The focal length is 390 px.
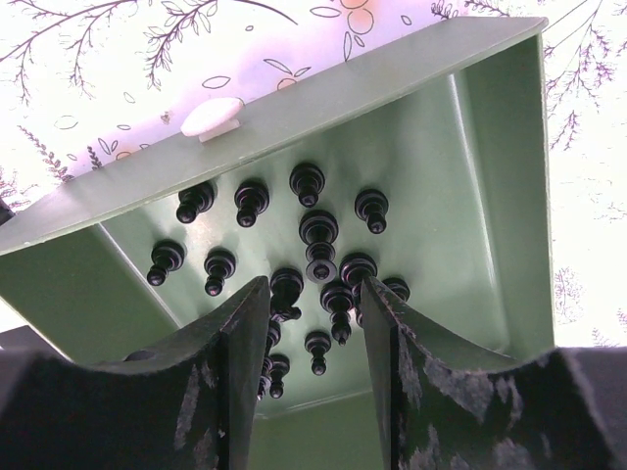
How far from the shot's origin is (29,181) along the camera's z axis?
17.2 cm

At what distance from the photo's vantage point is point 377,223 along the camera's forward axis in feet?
0.535

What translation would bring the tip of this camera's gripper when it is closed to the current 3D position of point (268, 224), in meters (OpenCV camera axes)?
(-0.022, -0.026, 0.036)

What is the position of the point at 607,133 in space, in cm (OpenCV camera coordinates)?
(12.9, -4.7, 16.8)

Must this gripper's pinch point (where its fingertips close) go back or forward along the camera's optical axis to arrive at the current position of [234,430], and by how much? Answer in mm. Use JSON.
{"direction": "back", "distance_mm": 54}

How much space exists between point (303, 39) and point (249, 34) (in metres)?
0.020

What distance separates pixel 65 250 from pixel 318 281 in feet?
0.351

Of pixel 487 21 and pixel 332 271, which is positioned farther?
pixel 332 271

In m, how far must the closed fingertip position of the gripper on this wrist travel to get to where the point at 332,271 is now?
0.013

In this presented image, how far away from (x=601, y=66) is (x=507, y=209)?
6.9 centimetres

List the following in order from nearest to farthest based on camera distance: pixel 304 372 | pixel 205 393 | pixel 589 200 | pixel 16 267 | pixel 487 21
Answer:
pixel 205 393 → pixel 487 21 → pixel 16 267 → pixel 589 200 → pixel 304 372

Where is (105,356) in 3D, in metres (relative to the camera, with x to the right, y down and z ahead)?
(-0.091, 0.051, 0.164)

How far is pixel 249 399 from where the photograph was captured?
0.377ft

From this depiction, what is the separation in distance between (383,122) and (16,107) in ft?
0.496

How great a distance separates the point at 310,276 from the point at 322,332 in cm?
7.8

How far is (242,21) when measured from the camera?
142 mm

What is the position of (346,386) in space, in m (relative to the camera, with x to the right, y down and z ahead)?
(0.019, 0.096, 0.250)

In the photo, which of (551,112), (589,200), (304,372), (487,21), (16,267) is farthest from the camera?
(304,372)

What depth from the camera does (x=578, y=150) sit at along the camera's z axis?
172 millimetres

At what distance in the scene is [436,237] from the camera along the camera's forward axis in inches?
7.55

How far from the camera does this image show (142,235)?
0.186 m

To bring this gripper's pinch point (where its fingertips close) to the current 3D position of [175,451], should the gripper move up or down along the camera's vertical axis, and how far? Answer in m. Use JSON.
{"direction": "down", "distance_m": 0.017}

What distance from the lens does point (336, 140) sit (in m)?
0.164

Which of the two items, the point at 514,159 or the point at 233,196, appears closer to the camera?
the point at 514,159

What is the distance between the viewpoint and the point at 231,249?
0.631 ft

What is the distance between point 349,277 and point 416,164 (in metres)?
0.063

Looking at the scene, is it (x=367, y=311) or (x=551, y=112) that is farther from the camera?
(x=551, y=112)
